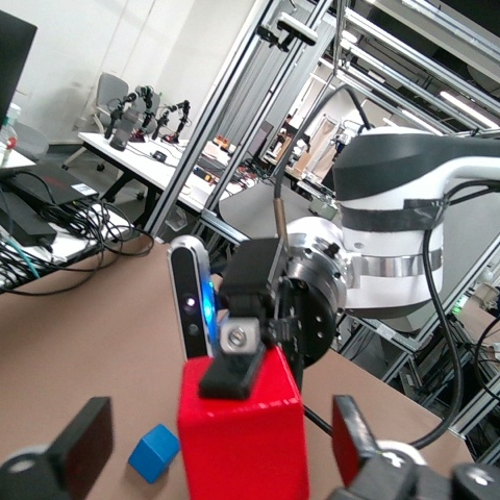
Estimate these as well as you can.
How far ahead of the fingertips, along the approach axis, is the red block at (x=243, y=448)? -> 0.015 metres.
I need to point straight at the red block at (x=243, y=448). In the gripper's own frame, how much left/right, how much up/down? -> Right: 0.008 metres / down: 0.027 metres.
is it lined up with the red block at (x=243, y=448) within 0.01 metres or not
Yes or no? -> no
